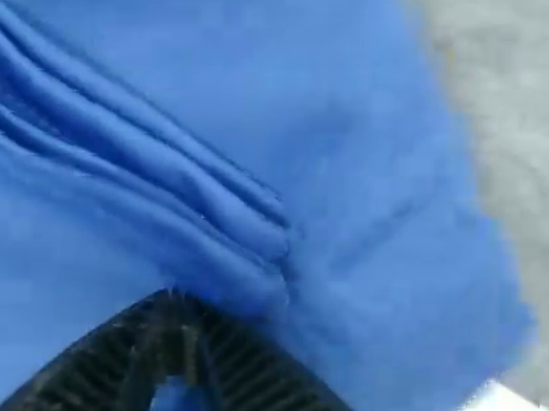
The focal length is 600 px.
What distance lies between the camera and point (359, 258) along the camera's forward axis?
0.125 metres

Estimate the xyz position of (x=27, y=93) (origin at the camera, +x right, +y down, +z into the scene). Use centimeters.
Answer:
(-4.6, -2.1, 10.8)

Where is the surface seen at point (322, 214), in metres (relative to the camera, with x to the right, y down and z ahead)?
(0.009, 0.002, 0.121)

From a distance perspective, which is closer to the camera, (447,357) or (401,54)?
(401,54)

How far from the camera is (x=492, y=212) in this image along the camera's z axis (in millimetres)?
128

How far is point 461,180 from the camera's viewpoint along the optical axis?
0.408 ft

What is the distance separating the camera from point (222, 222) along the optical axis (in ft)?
0.390

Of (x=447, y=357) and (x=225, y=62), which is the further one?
(x=447, y=357)

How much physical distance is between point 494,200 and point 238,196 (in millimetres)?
52

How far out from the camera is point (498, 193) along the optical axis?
0.127 metres

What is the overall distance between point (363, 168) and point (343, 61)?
2.1 cm

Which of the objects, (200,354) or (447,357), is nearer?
(200,354)

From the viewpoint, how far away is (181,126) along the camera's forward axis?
0.373ft

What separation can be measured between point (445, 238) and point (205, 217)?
0.162ft

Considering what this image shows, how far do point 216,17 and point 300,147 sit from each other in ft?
0.094

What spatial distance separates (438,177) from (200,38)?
0.176ft

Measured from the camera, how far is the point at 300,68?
0.367ft

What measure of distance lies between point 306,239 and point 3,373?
75mm

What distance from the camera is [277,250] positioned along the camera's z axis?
0.401ft

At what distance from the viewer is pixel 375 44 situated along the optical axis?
0.112 meters

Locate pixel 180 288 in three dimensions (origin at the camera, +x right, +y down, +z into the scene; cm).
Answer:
(-2.0, 1.8, 12.7)
